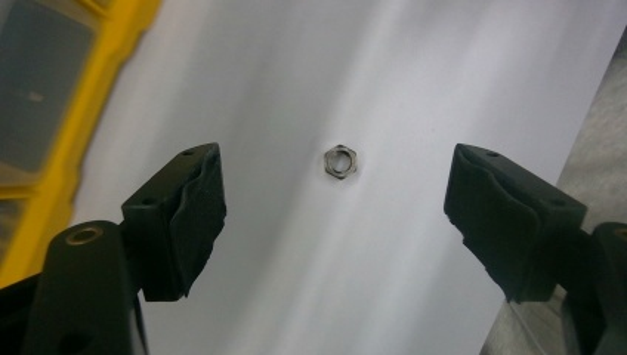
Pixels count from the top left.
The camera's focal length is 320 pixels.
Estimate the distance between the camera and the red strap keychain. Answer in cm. I don't see a red strap keychain.
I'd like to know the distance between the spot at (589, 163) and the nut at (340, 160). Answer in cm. I'd say 18 centimeters.
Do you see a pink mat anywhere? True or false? False
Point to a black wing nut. I can't answer that: there isn't a black wing nut in the photo.
